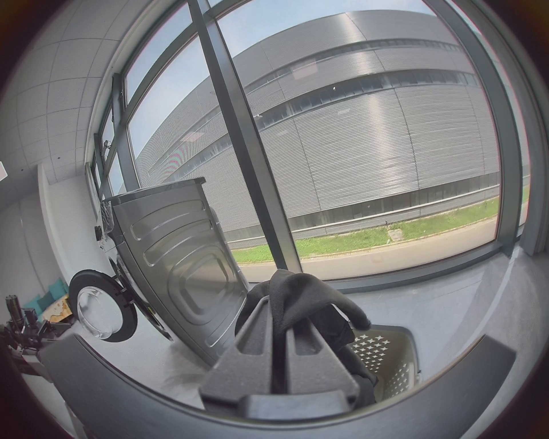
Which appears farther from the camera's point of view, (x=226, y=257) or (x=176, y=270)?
(x=226, y=257)

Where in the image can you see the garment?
[303, 294]

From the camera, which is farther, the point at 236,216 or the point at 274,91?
the point at 236,216

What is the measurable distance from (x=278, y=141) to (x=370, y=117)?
436 millimetres

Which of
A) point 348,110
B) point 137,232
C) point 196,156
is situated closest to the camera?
point 137,232

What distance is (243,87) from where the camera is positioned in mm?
611

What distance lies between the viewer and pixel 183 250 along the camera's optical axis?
44.6 cm

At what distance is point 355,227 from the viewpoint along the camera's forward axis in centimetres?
69.6

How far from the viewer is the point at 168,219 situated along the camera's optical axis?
0.420 meters

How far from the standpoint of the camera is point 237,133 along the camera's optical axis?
58.5cm

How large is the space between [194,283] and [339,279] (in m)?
0.786

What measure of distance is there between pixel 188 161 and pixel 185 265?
0.803m

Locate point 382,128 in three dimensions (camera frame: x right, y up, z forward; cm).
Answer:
(46.8, 39.6, 49.5)

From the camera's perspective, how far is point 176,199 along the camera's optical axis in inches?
18.11

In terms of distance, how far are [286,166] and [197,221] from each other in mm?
477

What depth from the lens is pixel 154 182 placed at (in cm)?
116.8

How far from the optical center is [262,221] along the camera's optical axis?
0.690 metres

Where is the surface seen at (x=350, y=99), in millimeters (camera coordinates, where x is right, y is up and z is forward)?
(333, 522, 492)
